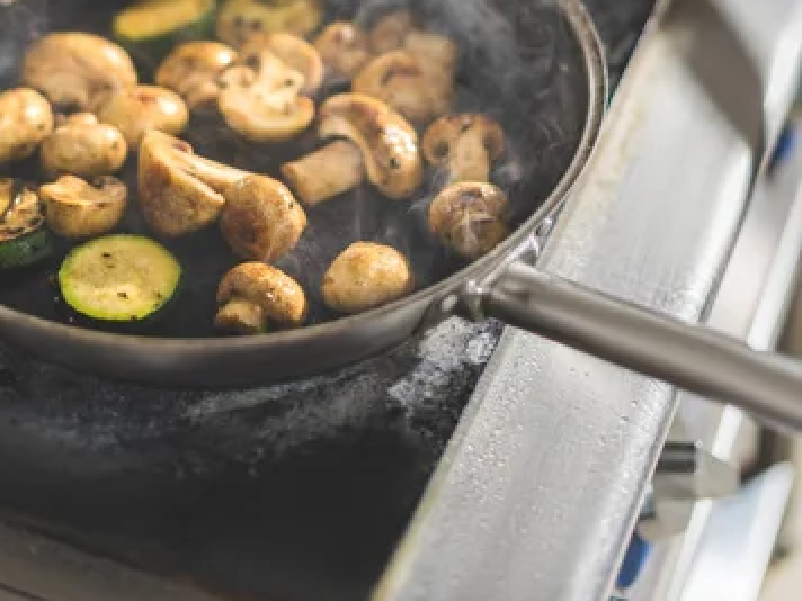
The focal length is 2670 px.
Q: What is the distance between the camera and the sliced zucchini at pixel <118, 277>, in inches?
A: 36.8
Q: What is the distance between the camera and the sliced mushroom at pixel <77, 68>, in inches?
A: 40.1
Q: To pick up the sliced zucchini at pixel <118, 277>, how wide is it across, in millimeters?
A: 43
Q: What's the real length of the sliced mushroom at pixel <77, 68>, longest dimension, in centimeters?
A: 4.2
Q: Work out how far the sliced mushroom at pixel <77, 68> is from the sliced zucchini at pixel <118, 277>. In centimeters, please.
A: 11.1
